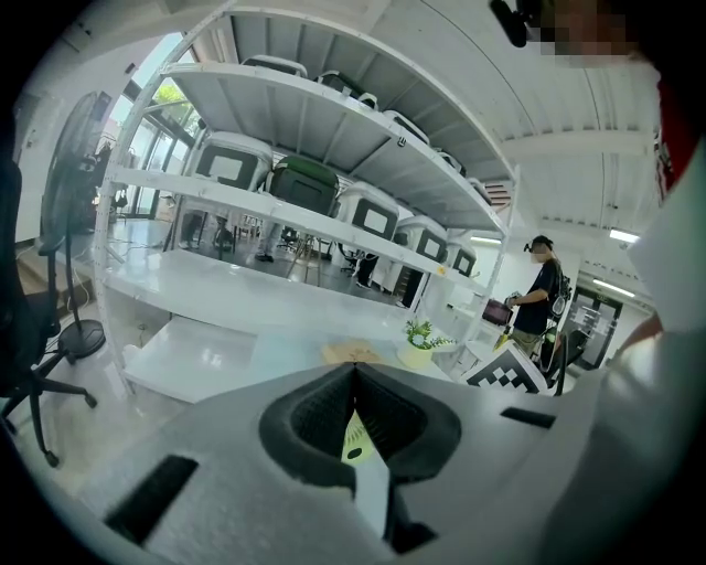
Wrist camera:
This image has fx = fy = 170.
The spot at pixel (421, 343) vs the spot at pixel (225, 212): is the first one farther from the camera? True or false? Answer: false
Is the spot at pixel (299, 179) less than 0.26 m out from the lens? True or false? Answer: false
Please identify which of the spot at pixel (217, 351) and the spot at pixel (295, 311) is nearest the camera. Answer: the spot at pixel (217, 351)
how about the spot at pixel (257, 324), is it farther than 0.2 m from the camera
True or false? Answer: true
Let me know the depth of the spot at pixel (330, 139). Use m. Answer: approx. 0.668 m
